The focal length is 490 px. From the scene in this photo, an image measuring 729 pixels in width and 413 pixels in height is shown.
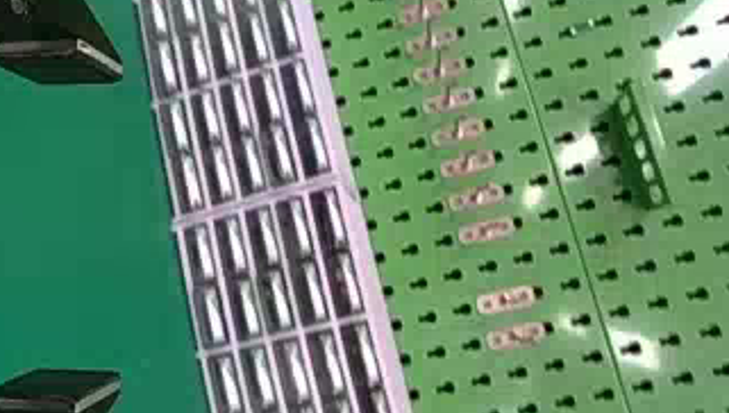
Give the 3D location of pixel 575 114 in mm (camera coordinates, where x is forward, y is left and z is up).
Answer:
(706, -296, 129)

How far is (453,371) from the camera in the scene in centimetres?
67.9

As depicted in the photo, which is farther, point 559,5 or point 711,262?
point 559,5

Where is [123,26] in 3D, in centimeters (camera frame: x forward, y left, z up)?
(62.6, 31.1, 23.3)

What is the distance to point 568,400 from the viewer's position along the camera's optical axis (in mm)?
660

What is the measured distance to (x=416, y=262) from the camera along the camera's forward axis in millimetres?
709

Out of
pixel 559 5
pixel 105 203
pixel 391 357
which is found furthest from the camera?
pixel 559 5

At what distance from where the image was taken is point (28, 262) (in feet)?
1.207

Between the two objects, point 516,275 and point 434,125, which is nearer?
point 516,275

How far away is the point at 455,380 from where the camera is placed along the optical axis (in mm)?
676

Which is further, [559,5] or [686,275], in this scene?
[559,5]

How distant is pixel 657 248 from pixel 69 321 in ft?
2.272

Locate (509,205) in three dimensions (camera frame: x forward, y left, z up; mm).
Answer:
(701, -204, 1)

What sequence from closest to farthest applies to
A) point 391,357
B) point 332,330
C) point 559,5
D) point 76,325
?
point 76,325 < point 332,330 < point 391,357 < point 559,5

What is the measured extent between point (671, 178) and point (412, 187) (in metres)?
0.328

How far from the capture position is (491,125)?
72.2 cm

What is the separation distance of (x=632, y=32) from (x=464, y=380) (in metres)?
0.542

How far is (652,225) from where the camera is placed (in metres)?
0.669

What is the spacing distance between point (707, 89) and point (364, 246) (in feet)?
1.677

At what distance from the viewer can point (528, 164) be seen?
705mm

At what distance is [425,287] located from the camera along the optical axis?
2.344ft

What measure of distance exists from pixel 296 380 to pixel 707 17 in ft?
2.403

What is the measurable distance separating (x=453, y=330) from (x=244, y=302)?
0.295 metres
